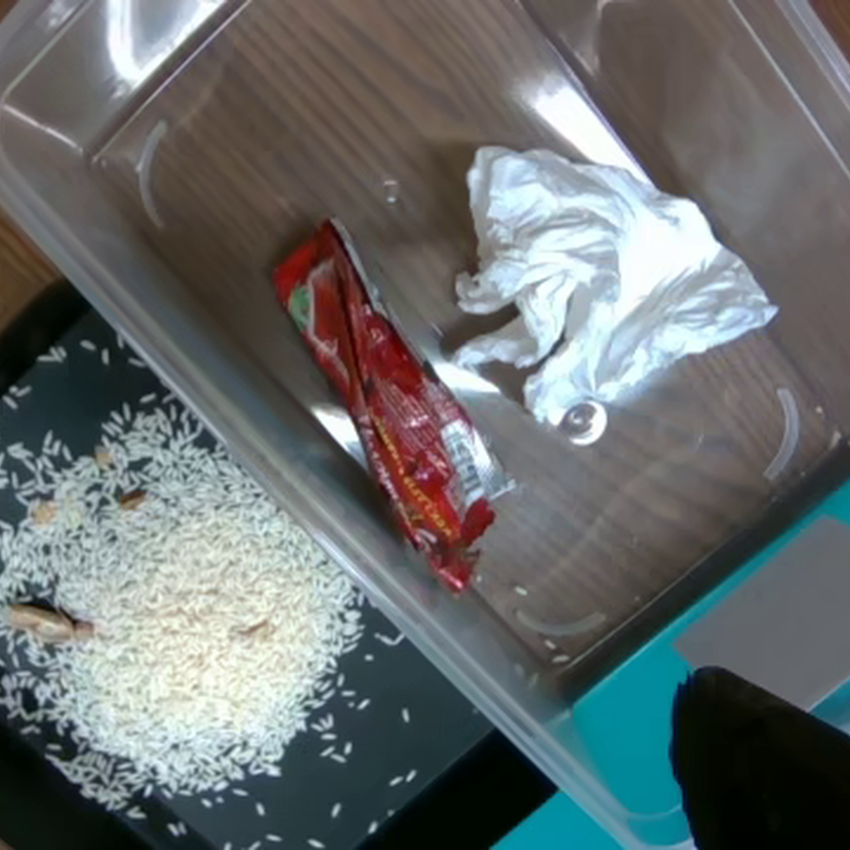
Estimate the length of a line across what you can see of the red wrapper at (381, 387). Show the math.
Real size ~ 13.4 cm
Edges: (294, 250), (477, 540)
Size in pixels = sqrt((477 - 294)**2 + (540 - 250)**2) = 343 px
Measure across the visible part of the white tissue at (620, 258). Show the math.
Real size ~ 8.0 cm
Edges: (608, 401), (628, 173)
Size in pixels = sqrt((628 - 608)**2 + (401 - 173)**2) = 229 px
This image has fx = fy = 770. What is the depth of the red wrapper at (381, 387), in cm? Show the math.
Depth = focal length * real size / size in pixels = 770 * 13.4 / 343 = 30.1 cm
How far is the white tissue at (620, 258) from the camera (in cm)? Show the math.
Depth = focal length * real size / size in pixels = 770 * 8.0 / 229 = 26.9 cm
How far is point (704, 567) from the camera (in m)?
0.329
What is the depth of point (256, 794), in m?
0.340
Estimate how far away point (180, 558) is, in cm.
31.5
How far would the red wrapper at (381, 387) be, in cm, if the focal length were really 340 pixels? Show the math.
Depth = focal length * real size / size in pixels = 340 * 13.4 / 343 = 13.3 cm
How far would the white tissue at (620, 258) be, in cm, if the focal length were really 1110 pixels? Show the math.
Depth = focal length * real size / size in pixels = 1110 * 8.0 / 229 = 38.8 cm
